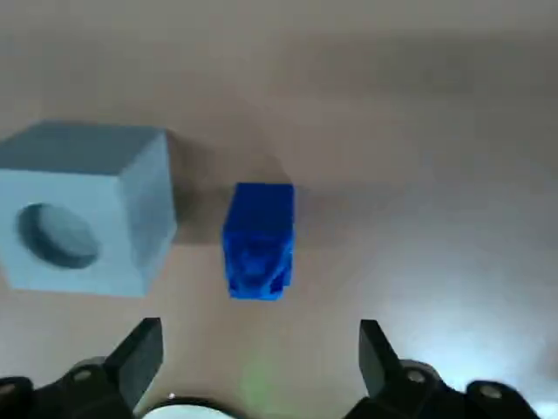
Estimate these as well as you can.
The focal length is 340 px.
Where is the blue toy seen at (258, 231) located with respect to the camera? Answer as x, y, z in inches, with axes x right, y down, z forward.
-0.5, 0.4, 8.3
